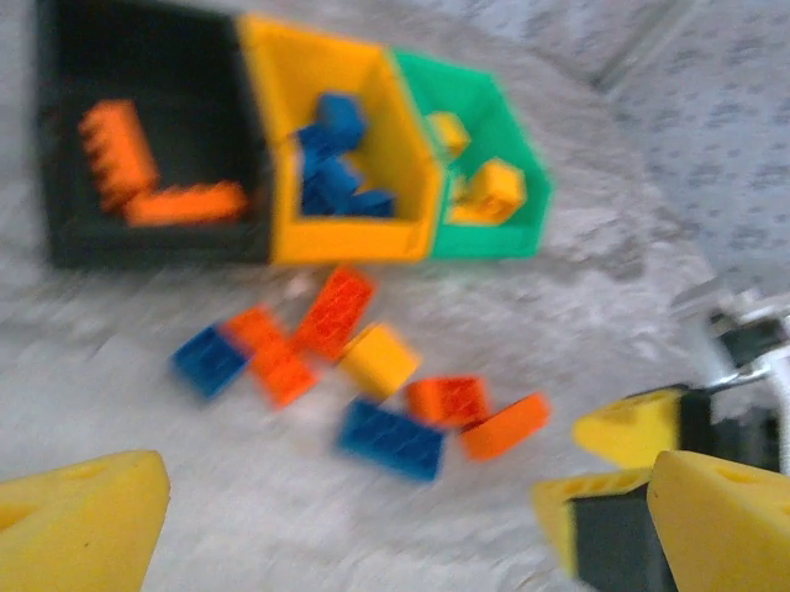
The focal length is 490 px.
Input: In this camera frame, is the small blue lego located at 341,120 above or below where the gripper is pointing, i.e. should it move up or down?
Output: up
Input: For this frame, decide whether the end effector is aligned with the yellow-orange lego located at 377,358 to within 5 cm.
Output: No.
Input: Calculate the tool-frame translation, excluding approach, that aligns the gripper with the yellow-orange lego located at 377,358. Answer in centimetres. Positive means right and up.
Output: [-1.9, -9.7]
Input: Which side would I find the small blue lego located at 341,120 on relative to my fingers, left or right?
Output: left
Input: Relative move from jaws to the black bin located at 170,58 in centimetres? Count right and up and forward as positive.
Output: [-17.0, 7.8, 31.4]
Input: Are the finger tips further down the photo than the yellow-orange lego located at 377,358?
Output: Yes.
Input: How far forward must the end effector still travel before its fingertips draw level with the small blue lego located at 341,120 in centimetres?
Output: 35.7
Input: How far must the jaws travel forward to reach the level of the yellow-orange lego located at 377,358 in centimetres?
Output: 19.3
